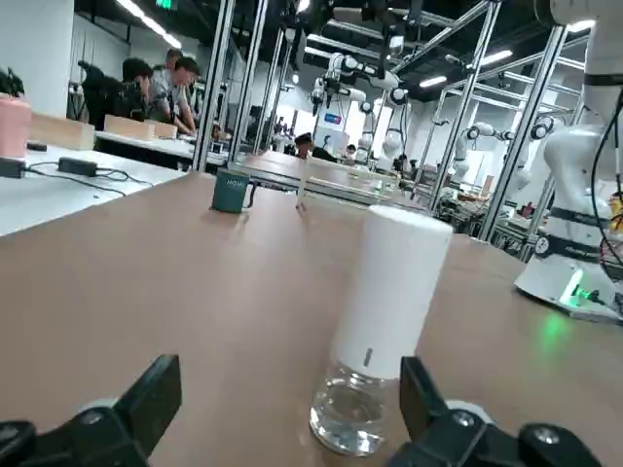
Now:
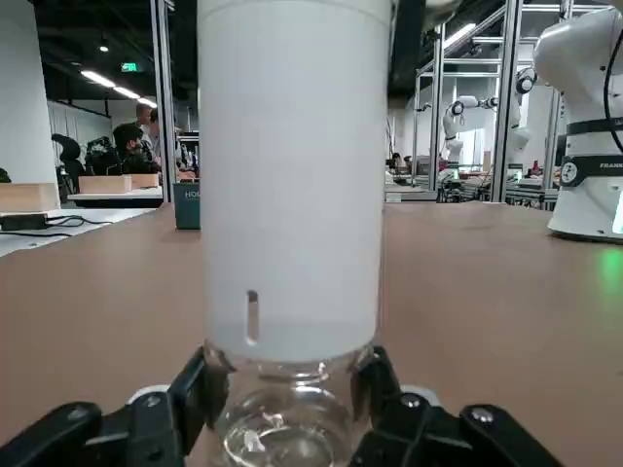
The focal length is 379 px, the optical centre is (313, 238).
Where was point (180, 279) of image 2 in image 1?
[231, 268]
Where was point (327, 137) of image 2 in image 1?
[404, 294]
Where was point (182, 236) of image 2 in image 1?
[219, 219]
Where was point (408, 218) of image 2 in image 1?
hidden
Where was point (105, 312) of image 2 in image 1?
[188, 289]
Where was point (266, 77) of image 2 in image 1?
[387, 267]
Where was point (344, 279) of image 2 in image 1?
[393, 346]
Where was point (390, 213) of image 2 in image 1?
hidden
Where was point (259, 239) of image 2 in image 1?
[365, 325]
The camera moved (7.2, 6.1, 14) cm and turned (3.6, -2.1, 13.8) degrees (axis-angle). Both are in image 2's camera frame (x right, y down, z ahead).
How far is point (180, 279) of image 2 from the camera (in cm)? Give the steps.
Match in image 1: (231, 268)
Lens distortion: small
Without the rotation = (231, 268) rotated by (-3.6, 2.1, -13.8) degrees = (257, 309)
Parallax in x = 257 − 180 = 77 px
Pixels from centre = 257 − 313 = -56 px
Depth = (focal length × move right − pixels from centre × move ahead) ÷ parallax = (379 × 7.2 − (-56) × 14) ÷ 77 = (2728.8 − (-784)) ÷ 77 = 3512.8 ÷ 77 = 45.6 cm
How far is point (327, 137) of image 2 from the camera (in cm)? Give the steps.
Match in image 1: (404, 294)
Lens distortion: small
Without the rotation = (404, 294) rotated by (-3.6, 2.1, -13.8) degrees = (434, 293)
Parallax in y = 293 − 137 = 156 px
Pixels from centre = 293 − 238 = 55 px
Depth = (focal length × move down − pixels from centre × move ahead) ÷ parallax = (379 × 6.1 − 55 × 14) ÷ 156 = (2311.9 − 770) ÷ 156 = 1541.9 ÷ 156 = 9.9 cm
